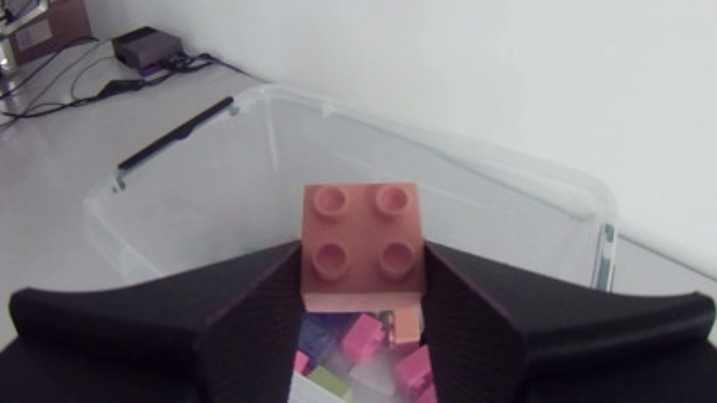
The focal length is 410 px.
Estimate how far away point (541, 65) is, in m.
0.409
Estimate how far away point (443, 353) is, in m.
0.084
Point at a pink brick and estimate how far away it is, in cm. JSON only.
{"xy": [362, 243], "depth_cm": 10.8}
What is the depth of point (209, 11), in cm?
80.2
